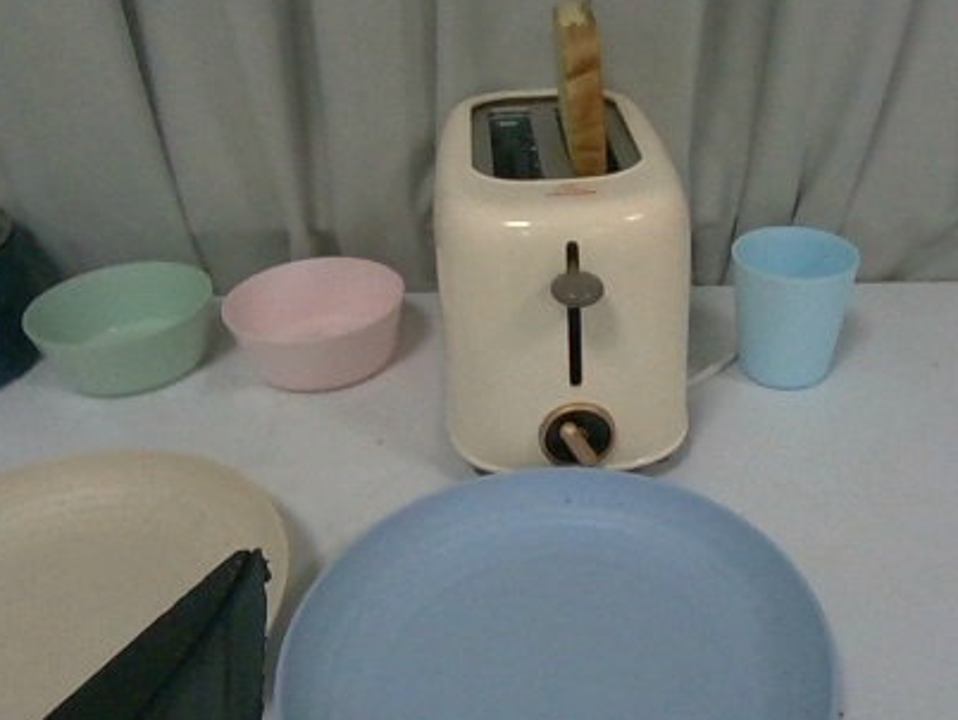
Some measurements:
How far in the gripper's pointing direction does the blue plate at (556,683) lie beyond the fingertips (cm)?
I'd say 19.8 centimetres.

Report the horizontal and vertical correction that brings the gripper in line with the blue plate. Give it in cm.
About 0.2 centimetres to the left and 25.4 centimetres down.

